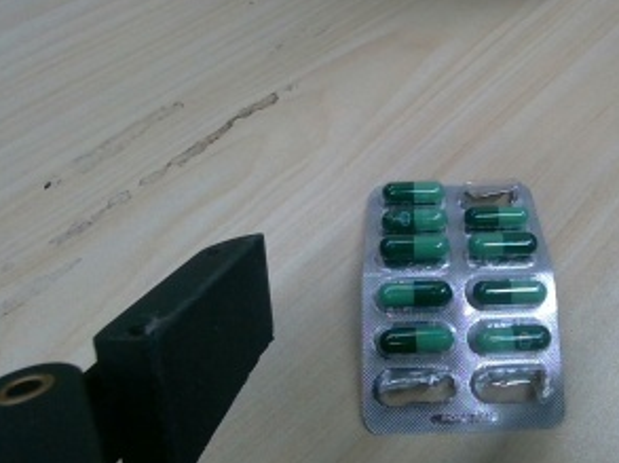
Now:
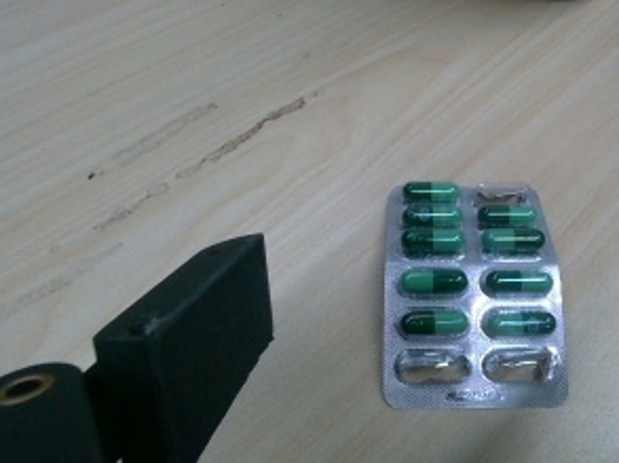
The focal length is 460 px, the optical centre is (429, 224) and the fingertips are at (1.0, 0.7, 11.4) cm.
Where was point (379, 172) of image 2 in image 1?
[358, 171]
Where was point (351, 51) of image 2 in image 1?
[328, 40]
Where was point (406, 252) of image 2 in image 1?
[385, 262]
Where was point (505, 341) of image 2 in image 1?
[495, 357]
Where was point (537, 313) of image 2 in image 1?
[530, 327]
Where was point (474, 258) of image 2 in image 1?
[460, 266]
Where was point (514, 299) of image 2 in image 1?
[504, 310]
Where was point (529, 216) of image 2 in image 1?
[520, 217]
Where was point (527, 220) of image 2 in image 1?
[518, 222]
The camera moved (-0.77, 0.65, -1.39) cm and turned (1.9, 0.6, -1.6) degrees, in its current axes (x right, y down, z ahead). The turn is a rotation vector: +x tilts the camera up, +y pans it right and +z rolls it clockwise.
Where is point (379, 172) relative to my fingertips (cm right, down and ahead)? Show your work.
In image 1: (358, 171)
Lens distortion: small
Without the rotation = (358, 171) rotated by (-1.9, -0.6, 1.6) degrees = (355, 184)
Shift in x = 355 - 379 = -24 px
Pixels from centre = 355 - 429 = -74 px
Depth = (focal length * move right - pixels from centre * move ahead) / shift = (460 * (-0.77) - (-74) * (-1.39)) / (-24) = (-354.2 - 102.86) / (-24) = -457.06 / (-24) = 19.0 cm
Right of the camera = (x - centre x) * depth / focal length = (379 - 429) * 19.0 / 460 = -2.1 cm
Down from the camera = (y - centre y) * depth / focal length = (172 - 224) * 19.0 / 460 = -2.1 cm
Offset = (right, down, depth) - fingertips = (-2.1, -2.1, 19.0) - (1.0, 0.7, 11.4) = (-3.1, -2.8, 7.6) cm
Between the fingers? no
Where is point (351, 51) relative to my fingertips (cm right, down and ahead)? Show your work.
In image 1: (328, 40)
Lens distortion: small
Without the rotation = (328, 40) rotated by (-1.9, -0.6, 1.6) degrees = (329, 54)
Shift in x = 329 - 351 = -22 px
Pixels from centre = 329 - 429 = -100 px
Depth = (focal length * move right - pixels from centre * move ahead) / shift = (460 * (-0.77) - (-100) * (-1.39)) / (-22) = (-354.2 - 139) / (-22) = -493.2 / (-22) = 22.4 cm
Right of the camera = (x - centre x) * depth / focal length = (351 - 429) * 22.4 / 460 = -3.8 cm
Down from the camera = (y - centre y) * depth / focal length = (51 - 224) * 22.4 / 460 = -8.4 cm
Offset = (right, down, depth) - fingertips = (-3.8, -8.4, 22.4) - (1.0, 0.7, 11.4) = (-4.8, -9.1, 11.0) cm
Between the fingers? no
